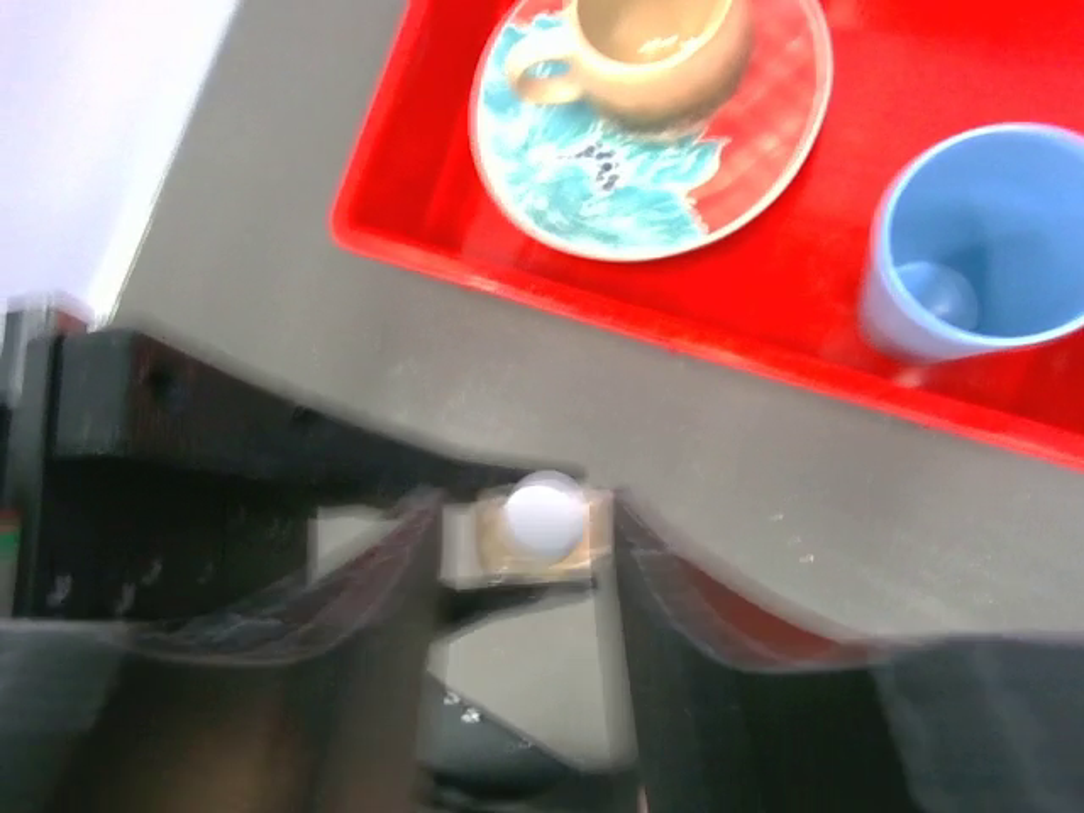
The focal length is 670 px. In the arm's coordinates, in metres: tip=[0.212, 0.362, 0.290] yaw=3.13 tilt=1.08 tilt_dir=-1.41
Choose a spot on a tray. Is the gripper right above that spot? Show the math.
Tray: pixel (763, 304)
Spot straight below the gripper: (666, 520)
Offset right in the picture: about 0.064 m
Offset up in the picture: about 0.129 m
Picture right, in the arm's axes = (cos(yaw), sin(yaw)) = (cos(3.13), sin(3.13)) = (-1.000, 0.012)
Picture up, in the arm's axes = (-sin(yaw), cos(yaw)) = (-0.012, -1.000)
Move = offset right * picture right + offset up * picture up = 0.064 * (-1.000, 0.012) + 0.129 * (-0.012, -1.000) = (-0.066, -0.128) m
New position = tip + move = (0.212, 0.362) + (-0.066, -0.128) = (0.146, 0.234) m
Length of the move = sqrt((-0.066)^2 + (-0.128)^2) = 0.144 m
Lined up (within 0.02 m)? 0.144 >= 0.02, so no
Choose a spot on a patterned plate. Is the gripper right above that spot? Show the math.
Patterned plate: pixel (597, 190)
Spot straight below the gripper: (666, 520)
Offset right in the picture: about -0.033 m
Offset up in the picture: about 0.208 m
Picture right, in the arm's axes = (cos(yaw), sin(yaw)) = (cos(3.13), sin(3.13)) = (-1.000, 0.012)
Picture up, in the arm's axes = (-sin(yaw), cos(yaw)) = (-0.012, -1.000)
Move = offset right * picture right + offset up * picture up = -0.033 * (-1.000, 0.012) + 0.208 * (-0.012, -1.000) = (0.031, -0.208) m
New position = tip + move = (0.212, 0.362) + (0.031, -0.208) = (0.243, 0.154) m
Length of the move = sqrt(0.031^2 + (-0.208)^2) = 0.210 m
Lined up (within 0.02 m)? 0.210 >= 0.02, so no
